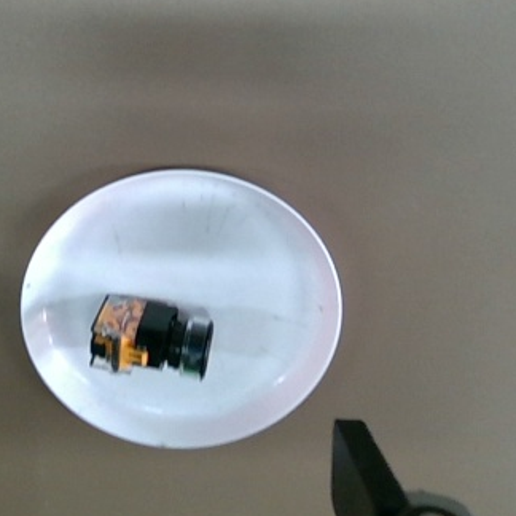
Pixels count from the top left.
Does the ray from the fingers go within 5 cm of the pink plate located at 211,231? Write 1 for yes and 0 for no.
Answer: 1
Give me the fingertip distance to the orange switch located at 150,335. Round it.
Answer: approx. 18 cm
